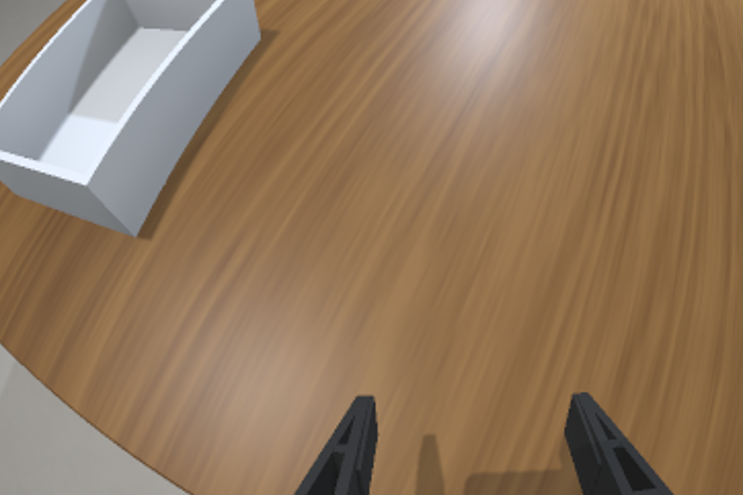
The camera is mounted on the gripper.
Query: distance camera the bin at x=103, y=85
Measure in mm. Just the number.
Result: 235
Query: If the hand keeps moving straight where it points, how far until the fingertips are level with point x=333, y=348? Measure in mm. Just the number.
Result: 75
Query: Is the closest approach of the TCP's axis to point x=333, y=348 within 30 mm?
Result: no
